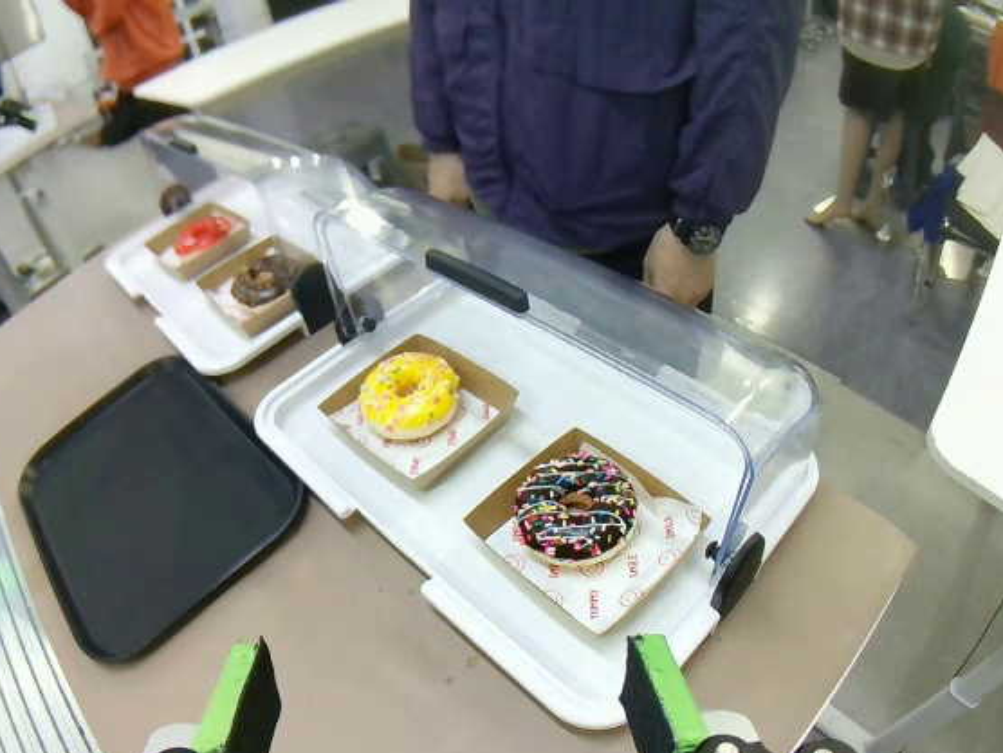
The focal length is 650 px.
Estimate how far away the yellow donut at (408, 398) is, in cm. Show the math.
Physical size: about 9.4 cm
Opposite edges: (359, 396), (459, 396)
Apparent size = 459 - 359 = 100 px
Depth = focal length * physical size / apparent size = 650 * 9.4 / 100 = 61.1 cm
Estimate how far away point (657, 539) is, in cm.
47.2
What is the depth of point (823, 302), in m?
1.99
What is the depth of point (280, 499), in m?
0.57
